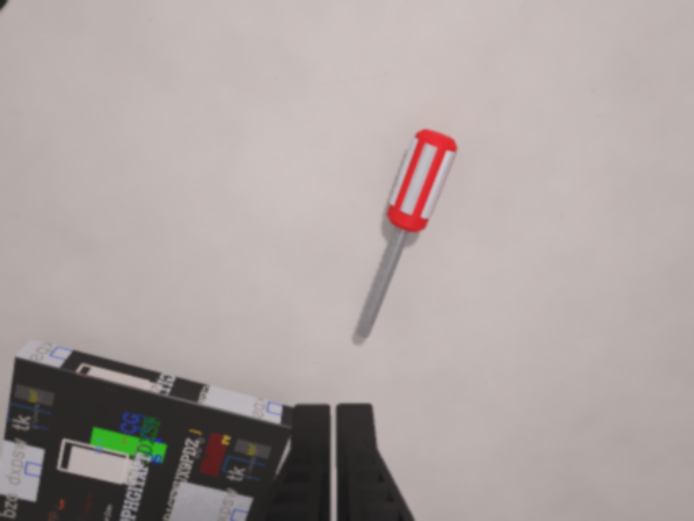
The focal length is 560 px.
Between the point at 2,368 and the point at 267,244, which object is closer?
the point at 267,244

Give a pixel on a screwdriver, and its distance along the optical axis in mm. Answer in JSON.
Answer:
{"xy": [411, 208], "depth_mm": 276}

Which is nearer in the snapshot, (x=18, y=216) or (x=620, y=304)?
(x=18, y=216)

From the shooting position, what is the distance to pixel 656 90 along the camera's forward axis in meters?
0.28

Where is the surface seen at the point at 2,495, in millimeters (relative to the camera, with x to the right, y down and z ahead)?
(-212, 145, 344)

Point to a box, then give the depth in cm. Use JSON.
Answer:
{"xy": [132, 442], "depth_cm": 33.1}

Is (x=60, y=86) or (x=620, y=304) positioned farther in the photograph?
(x=620, y=304)

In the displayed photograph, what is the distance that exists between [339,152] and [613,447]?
26.6 centimetres

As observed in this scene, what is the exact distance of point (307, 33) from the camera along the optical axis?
0.870 feet

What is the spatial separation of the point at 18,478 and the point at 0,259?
0.14 meters

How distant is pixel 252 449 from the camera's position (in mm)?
335

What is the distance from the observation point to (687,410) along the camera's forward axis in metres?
0.36

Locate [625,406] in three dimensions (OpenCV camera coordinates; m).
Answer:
(0.178, 0.093, 0.356)

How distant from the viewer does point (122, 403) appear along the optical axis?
32.0 centimetres

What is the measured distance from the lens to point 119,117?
278 millimetres

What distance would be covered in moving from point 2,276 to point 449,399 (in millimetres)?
270

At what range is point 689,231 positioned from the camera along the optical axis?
1.018 feet

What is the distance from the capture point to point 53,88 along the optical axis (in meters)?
0.27

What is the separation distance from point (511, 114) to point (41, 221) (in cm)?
25.2
